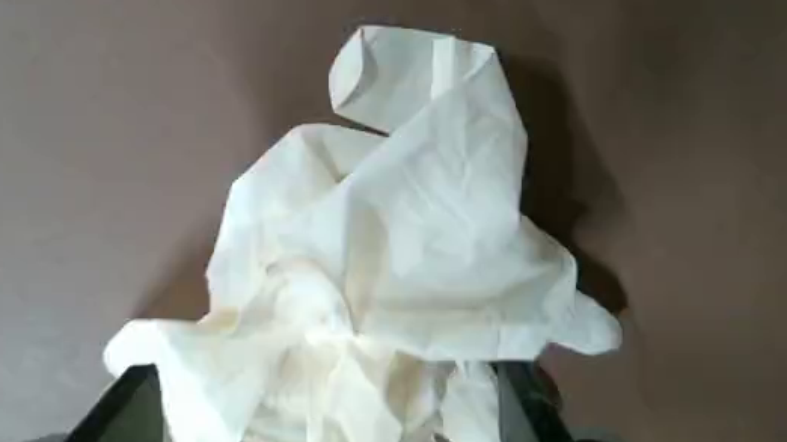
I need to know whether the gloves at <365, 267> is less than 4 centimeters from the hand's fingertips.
yes
